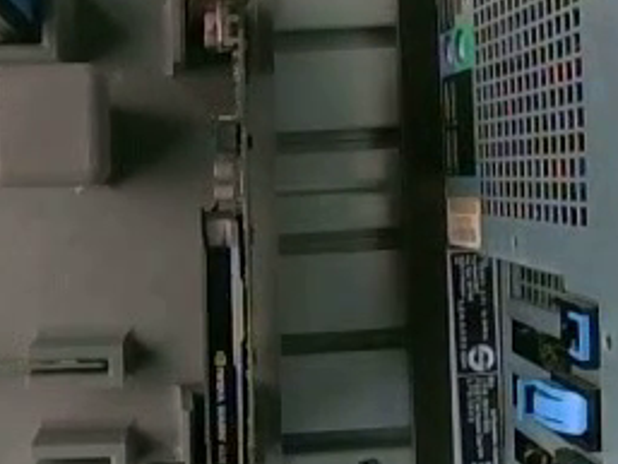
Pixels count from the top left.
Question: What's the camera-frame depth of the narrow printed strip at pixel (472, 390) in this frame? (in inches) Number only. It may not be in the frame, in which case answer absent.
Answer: 14.5

